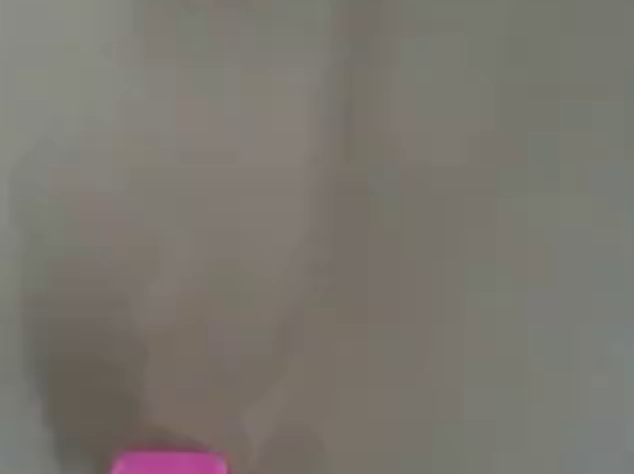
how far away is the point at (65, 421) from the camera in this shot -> Around 151 millimeters
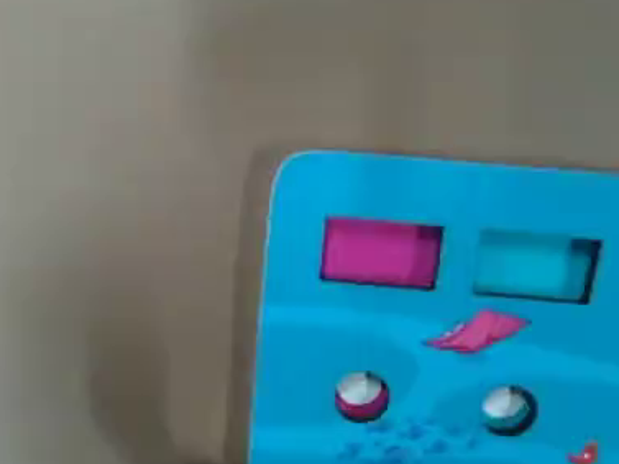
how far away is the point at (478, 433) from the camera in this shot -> Around 142 millimeters
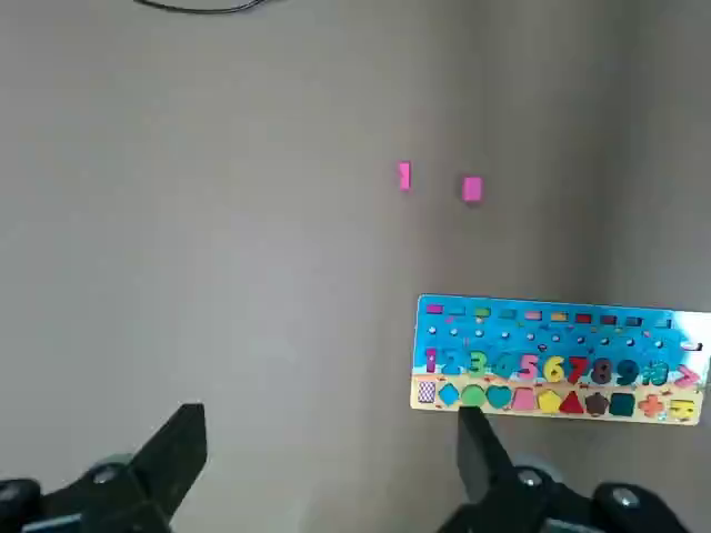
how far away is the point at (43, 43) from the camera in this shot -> Around 603 millimeters
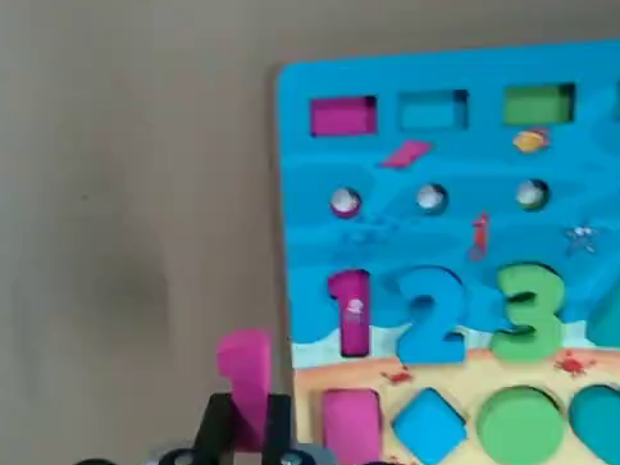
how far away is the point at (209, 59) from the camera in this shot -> Around 191 millimeters
